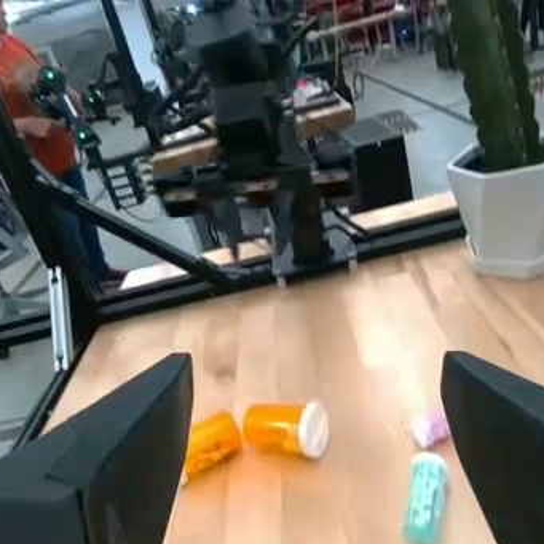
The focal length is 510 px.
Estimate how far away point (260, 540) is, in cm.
39.2
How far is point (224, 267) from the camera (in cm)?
82.5
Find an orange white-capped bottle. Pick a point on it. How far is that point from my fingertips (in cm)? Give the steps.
Where the fingertips would meet: at (331, 373), depth ≈ 10.9 cm
Orange white-capped bottle: at (286, 429), depth ≈ 45.1 cm
Forward = object depth - fingertip depth = 45.1 - 10.9 = 34.2 cm
Right of the fingertips ≈ -0.6 cm
Down from the fingertips ≈ 10.9 cm
Distance = √(forward² + right² + down²) = √(34.2² + (-0.6)² + 10.9²) = 35.9 cm
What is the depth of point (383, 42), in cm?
579.3
